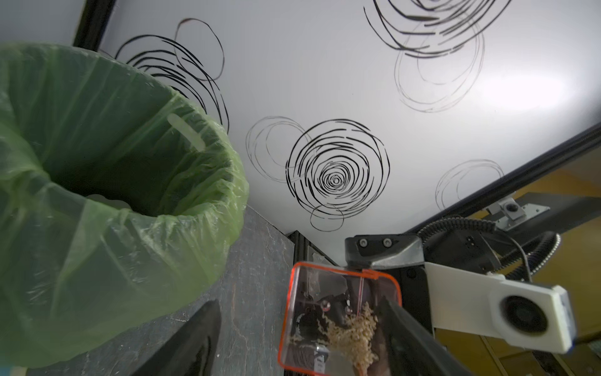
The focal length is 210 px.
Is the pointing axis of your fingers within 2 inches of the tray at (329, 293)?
Yes.

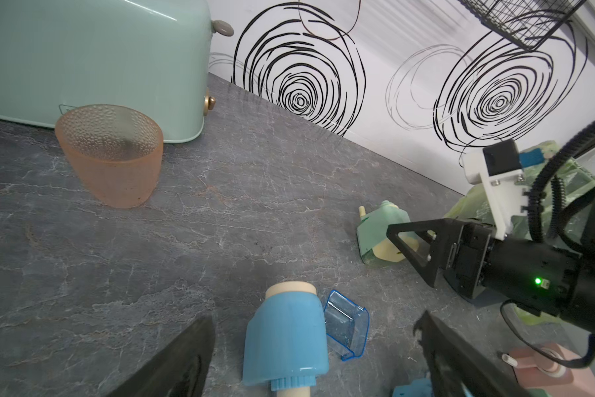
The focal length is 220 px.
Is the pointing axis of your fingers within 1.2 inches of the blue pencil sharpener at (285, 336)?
No.

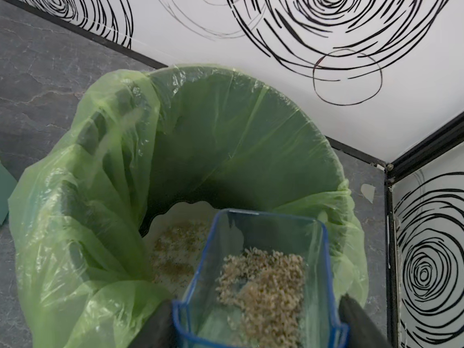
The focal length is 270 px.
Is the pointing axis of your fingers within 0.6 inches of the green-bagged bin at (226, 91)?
No.

